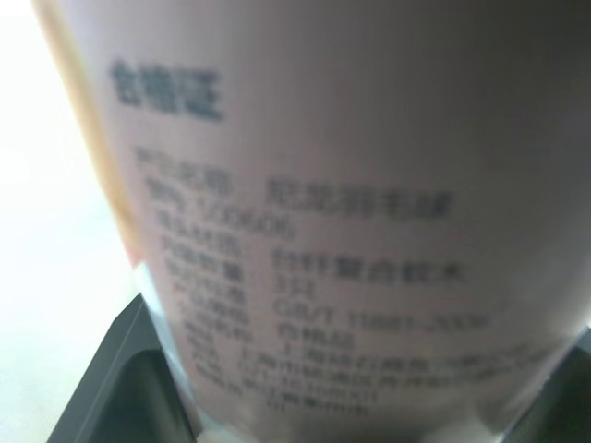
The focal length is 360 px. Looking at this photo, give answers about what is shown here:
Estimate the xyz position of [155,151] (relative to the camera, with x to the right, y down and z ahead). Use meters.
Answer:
(-0.017, -0.008, 0.043)

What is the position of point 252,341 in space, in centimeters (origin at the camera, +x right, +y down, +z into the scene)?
(-0.7, 1.8, 5.4)

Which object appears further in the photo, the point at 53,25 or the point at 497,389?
the point at 497,389

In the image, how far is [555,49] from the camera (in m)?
0.033

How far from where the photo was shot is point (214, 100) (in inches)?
1.47

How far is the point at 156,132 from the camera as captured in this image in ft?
0.137

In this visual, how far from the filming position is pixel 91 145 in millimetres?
47

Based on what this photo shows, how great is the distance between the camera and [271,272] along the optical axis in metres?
0.046

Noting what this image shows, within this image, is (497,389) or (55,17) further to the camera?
(497,389)

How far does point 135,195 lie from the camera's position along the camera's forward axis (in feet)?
0.160

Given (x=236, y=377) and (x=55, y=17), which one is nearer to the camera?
(x=55, y=17)

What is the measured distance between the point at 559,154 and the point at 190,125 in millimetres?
39

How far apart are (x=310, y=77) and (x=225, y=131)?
0.035 feet

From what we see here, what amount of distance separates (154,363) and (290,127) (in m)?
0.049

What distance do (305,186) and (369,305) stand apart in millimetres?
18

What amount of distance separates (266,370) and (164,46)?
1.85 inches

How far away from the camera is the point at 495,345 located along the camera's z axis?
5.1cm

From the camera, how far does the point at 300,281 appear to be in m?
0.045

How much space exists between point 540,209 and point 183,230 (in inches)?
1.70

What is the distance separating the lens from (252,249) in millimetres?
45

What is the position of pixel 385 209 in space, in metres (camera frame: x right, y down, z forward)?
(0.010, -0.001, 0.039)
